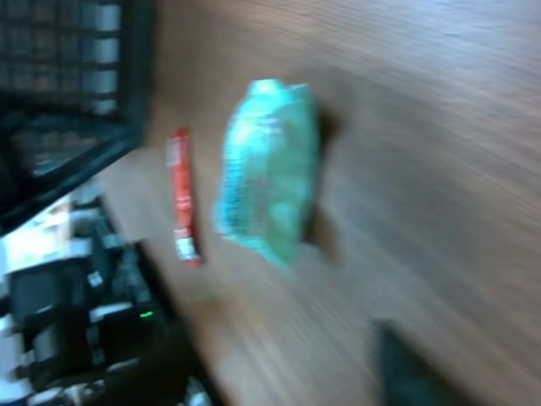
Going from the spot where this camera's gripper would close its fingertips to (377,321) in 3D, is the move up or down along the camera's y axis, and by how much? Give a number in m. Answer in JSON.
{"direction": "down", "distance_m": 0.035}

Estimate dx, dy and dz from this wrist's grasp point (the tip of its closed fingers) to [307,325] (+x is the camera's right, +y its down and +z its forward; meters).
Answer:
(0.024, 0.055, 0.171)

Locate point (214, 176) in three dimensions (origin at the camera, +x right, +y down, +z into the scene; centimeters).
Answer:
(-5.3, -2.6, 35.7)

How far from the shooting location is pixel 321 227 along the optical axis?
0.800ft

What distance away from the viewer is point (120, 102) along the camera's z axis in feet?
1.551

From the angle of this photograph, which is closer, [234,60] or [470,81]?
[470,81]

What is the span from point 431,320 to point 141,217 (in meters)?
0.471

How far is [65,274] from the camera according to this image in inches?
94.71

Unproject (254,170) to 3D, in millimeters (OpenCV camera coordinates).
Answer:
(-10, -20, 230)

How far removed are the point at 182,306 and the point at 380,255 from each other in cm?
32.6

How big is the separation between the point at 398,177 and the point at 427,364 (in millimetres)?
139

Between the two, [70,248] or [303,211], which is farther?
[70,248]

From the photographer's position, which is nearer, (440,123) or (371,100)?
(440,123)

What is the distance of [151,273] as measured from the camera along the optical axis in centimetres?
52.5

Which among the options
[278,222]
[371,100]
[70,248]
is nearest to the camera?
[371,100]

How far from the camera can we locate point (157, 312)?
0.472 m

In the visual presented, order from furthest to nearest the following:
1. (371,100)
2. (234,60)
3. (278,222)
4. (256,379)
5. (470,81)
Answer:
(256,379) → (234,60) → (278,222) → (371,100) → (470,81)

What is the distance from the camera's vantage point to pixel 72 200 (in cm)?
212.3

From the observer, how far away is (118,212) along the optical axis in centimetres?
66.8

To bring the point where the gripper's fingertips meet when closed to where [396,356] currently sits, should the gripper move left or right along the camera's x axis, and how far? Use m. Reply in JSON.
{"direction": "right", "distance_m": 0.025}

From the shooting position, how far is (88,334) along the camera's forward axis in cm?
41.2

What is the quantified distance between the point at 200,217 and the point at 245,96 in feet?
0.486

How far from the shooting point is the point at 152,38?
0.454 meters

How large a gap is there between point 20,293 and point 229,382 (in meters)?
2.457

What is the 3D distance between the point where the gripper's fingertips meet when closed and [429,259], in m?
0.117

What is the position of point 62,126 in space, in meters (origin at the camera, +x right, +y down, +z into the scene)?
(-0.096, -0.035, 0.171)

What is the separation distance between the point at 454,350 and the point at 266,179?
0.456 feet
